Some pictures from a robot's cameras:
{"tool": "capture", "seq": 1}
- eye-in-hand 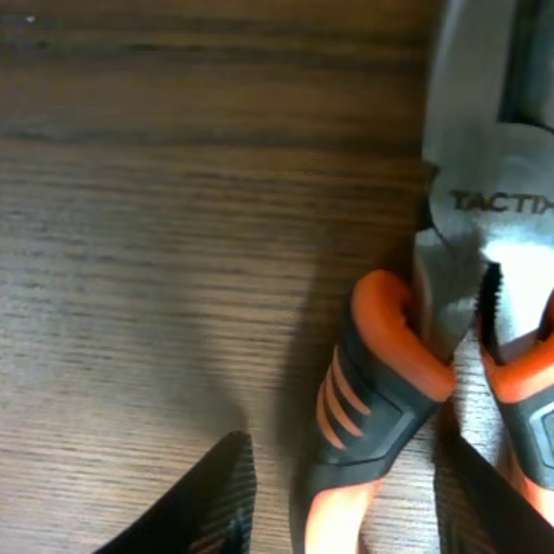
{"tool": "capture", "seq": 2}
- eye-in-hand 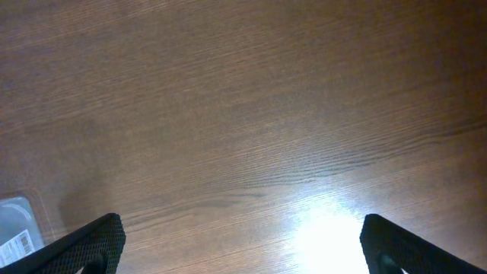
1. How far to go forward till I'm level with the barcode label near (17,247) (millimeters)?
140 millimeters.
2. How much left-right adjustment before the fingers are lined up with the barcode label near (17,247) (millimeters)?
Left 272 millimeters.
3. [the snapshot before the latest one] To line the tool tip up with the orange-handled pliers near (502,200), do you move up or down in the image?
Up.
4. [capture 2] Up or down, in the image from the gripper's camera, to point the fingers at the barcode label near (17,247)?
Down.
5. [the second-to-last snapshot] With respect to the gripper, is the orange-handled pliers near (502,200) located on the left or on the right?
Right.
